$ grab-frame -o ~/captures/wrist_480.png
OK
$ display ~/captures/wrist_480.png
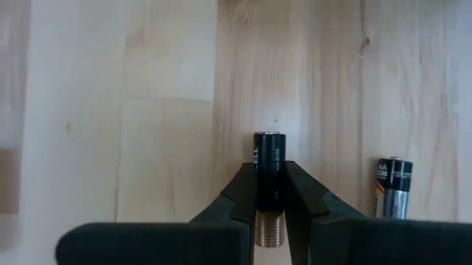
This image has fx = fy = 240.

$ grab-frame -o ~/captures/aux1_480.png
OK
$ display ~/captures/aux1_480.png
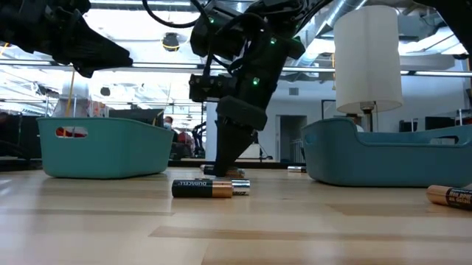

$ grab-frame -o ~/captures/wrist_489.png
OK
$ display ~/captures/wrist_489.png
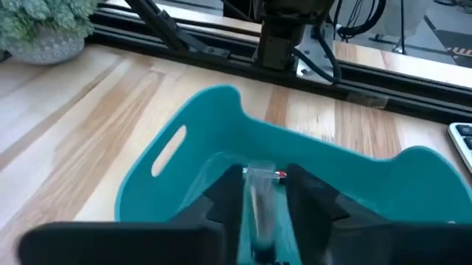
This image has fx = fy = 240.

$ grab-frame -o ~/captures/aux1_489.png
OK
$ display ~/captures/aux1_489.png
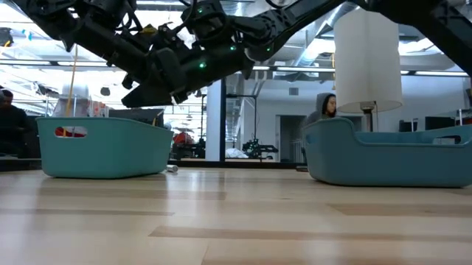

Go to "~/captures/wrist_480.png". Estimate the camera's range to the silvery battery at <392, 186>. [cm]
11.1
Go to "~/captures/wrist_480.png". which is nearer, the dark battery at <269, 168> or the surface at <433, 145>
dark battery at <269, 168>
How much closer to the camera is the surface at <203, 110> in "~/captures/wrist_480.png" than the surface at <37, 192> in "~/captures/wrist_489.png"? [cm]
9.4
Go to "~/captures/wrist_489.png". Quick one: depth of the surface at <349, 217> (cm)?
6.0
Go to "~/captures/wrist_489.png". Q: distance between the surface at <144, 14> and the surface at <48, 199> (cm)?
24.3
